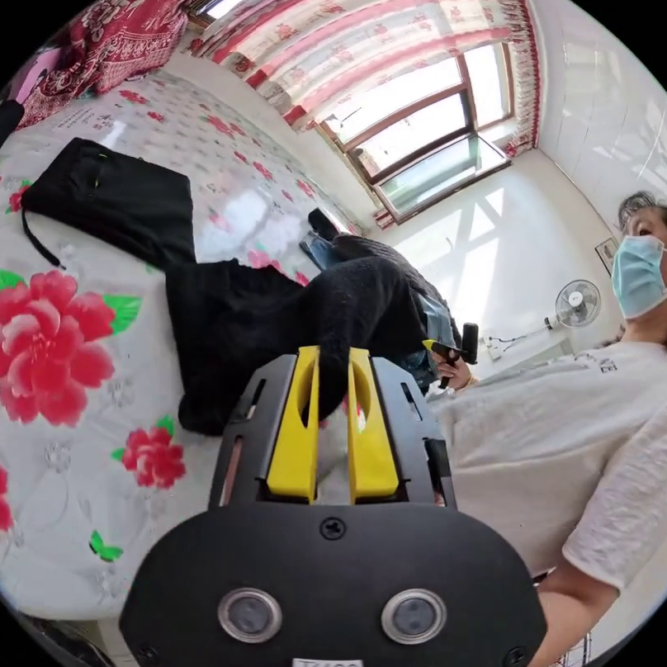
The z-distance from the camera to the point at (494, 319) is 1.925 m.
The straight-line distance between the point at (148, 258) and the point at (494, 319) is 2.472 m.
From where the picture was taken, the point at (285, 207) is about 0.958 m away.
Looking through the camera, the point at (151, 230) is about 0.308 m away.
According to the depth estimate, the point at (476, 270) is 2.055 m from the camera.
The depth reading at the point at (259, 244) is 0.632 m.
